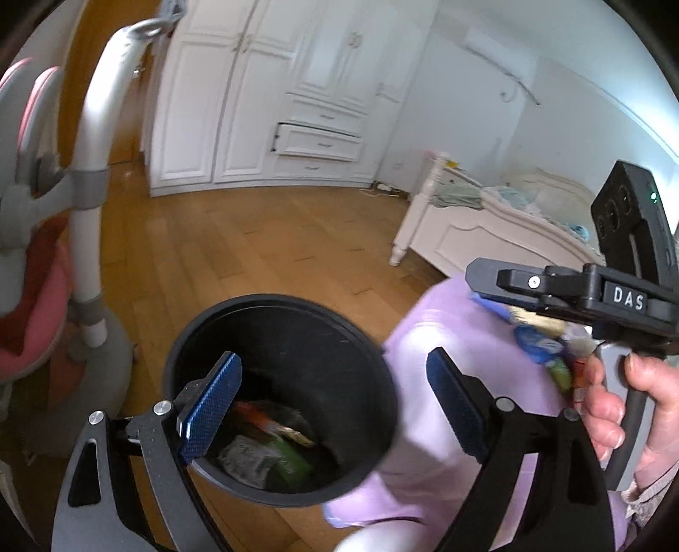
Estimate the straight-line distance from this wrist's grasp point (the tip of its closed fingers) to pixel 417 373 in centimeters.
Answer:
11.3

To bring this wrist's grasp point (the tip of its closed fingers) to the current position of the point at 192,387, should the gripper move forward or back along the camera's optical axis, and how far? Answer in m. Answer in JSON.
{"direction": "back", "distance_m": 0.051}

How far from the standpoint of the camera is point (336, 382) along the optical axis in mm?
403

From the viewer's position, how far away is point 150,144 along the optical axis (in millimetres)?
1218

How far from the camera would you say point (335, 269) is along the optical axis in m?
1.282

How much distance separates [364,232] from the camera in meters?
1.739

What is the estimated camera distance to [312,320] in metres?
0.383

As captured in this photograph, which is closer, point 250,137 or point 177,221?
point 177,221

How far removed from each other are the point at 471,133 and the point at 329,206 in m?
1.978

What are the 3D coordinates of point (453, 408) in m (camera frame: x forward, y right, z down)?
(0.081, 0.044, 0.046)

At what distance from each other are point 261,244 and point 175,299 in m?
0.541

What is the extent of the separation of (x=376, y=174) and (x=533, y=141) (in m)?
2.026

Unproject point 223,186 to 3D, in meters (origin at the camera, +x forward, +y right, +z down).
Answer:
(1.662, -0.787, -0.694)

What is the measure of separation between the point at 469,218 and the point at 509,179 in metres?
2.151

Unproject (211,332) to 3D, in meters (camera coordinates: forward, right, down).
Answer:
(0.310, -0.158, 0.063)

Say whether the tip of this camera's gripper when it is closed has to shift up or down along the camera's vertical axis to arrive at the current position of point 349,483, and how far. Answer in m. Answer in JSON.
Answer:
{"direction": "down", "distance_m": 0.151}

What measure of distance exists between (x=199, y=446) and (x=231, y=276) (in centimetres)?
103.0

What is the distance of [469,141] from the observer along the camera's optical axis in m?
2.369

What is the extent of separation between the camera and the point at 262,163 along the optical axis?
5.748 feet

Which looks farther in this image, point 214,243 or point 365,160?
point 365,160

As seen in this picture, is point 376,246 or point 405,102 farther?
point 405,102

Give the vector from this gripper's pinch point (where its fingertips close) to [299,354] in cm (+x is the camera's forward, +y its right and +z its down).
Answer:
(29.4, -5.7, 8.4)

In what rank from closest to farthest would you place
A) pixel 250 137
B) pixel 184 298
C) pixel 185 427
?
pixel 185 427
pixel 184 298
pixel 250 137

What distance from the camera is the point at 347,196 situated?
2248 mm

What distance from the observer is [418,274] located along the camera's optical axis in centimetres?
151.0

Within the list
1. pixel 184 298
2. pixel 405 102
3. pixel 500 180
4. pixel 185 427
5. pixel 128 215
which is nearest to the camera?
pixel 185 427

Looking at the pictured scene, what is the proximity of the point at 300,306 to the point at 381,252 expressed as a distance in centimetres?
127.4
